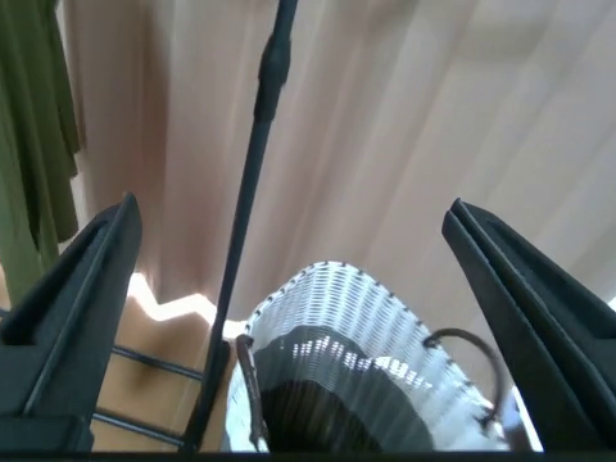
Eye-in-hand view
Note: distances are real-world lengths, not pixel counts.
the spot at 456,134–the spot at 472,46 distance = 149 millimetres
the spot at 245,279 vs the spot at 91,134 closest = the spot at 91,134
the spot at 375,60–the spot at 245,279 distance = 572 millimetres
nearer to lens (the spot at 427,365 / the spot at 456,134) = the spot at 427,365
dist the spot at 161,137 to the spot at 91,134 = 128 millimetres
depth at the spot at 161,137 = 738 millimetres
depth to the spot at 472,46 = 647 millimetres
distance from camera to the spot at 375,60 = 657 millimetres
